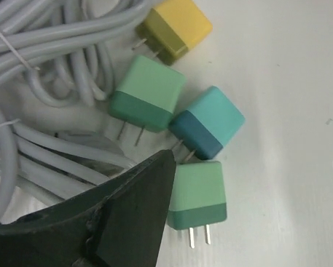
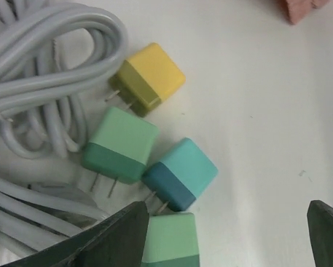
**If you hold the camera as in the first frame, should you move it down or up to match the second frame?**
up

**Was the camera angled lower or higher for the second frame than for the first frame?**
higher

